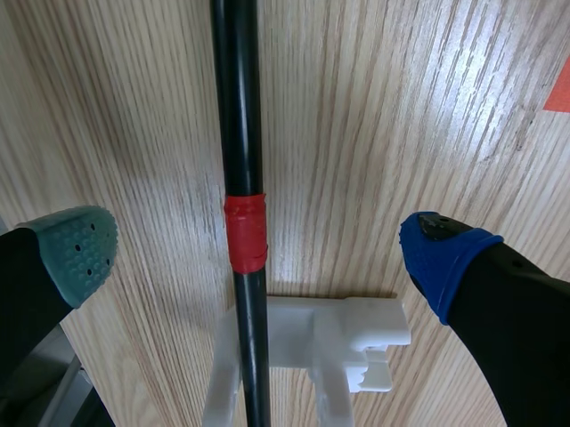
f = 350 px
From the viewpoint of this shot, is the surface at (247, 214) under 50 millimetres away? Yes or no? No
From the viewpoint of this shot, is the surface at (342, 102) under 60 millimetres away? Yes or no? No
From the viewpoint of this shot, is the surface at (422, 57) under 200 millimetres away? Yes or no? Yes
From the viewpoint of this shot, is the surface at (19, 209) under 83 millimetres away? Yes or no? No
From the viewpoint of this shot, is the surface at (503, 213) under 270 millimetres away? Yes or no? Yes
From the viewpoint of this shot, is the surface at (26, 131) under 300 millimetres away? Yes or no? Yes
